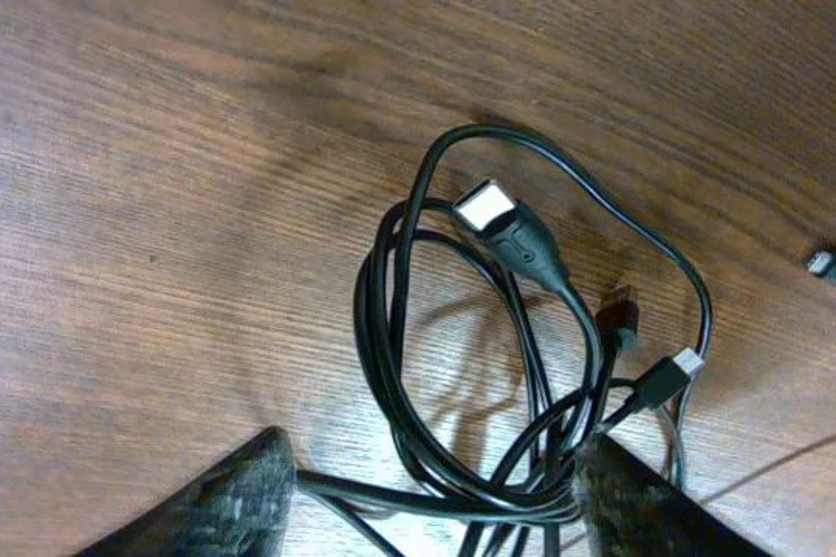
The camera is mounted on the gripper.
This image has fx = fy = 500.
### How much must you move, and which ways, to put your fingers on the plug seen at [511, 231]?
1. right 0.02 meters; up 0.03 meters; forward 0.05 meters
2. right 0.02 meters; down 0.03 meters; forward 0.05 meters
1

